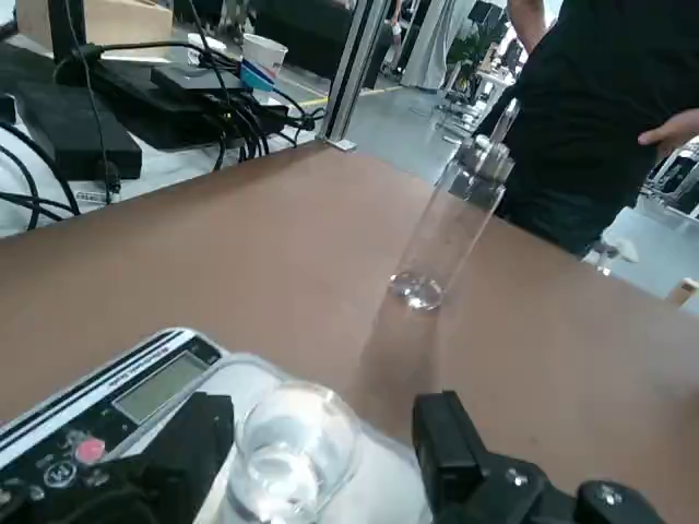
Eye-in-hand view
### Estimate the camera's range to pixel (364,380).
Maybe 33.2 cm.

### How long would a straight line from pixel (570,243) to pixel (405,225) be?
My estimate is 45.8 cm.

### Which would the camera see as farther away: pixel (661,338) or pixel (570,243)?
It would be pixel (570,243).

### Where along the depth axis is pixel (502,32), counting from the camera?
I'd say 597.0 cm.

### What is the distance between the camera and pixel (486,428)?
Pixel (486,428) sits about 33.2 cm away.

